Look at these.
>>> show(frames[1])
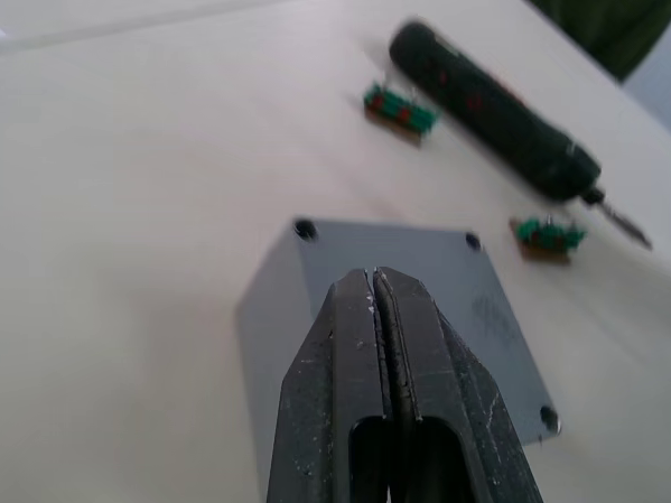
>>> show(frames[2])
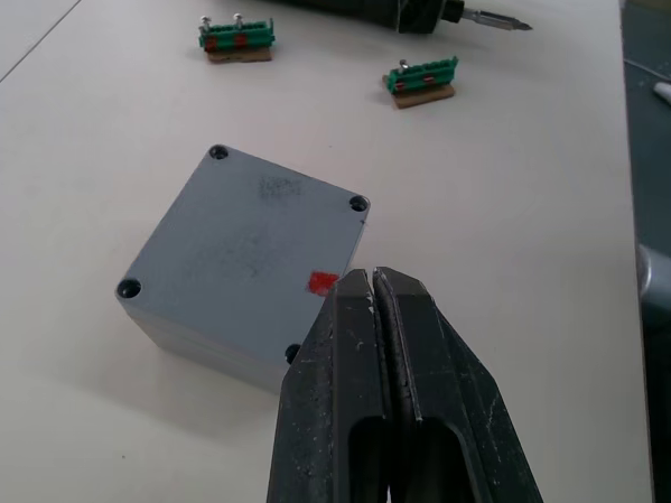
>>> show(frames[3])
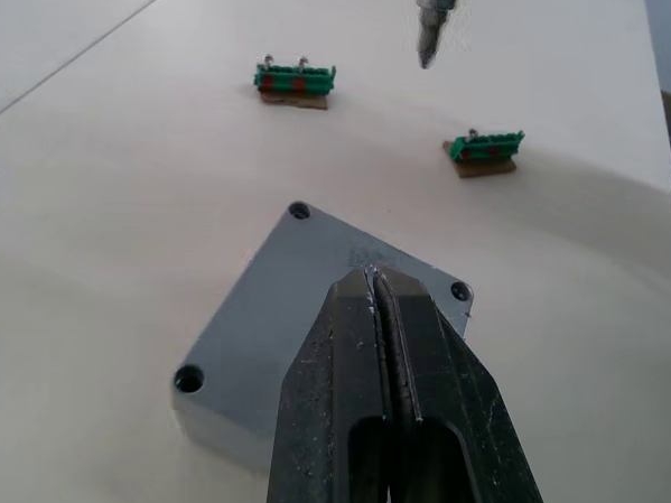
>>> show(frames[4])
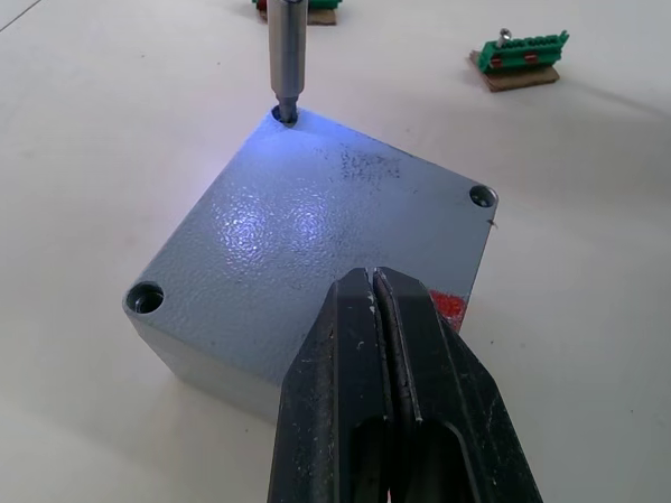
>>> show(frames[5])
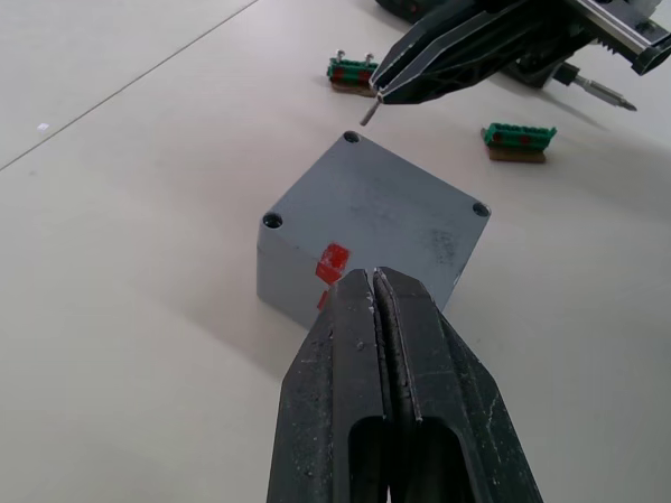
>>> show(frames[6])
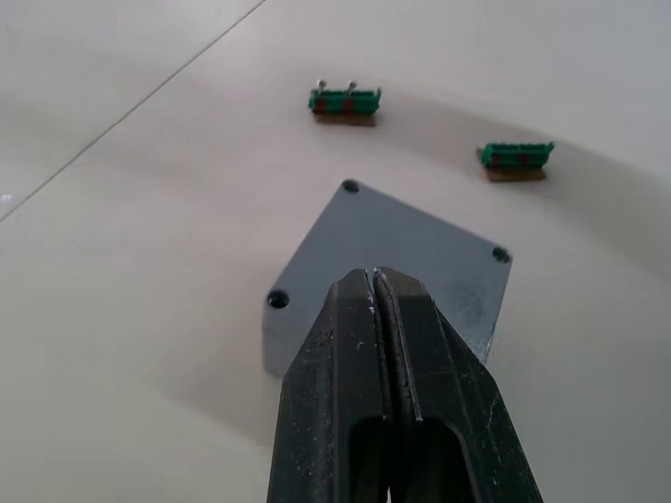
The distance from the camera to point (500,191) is 297 mm.
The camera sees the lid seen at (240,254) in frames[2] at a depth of 161 mm.
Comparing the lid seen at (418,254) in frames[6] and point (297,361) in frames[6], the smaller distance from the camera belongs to point (297,361) in frames[6].
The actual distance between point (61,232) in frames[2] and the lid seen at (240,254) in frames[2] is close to 118 mm.
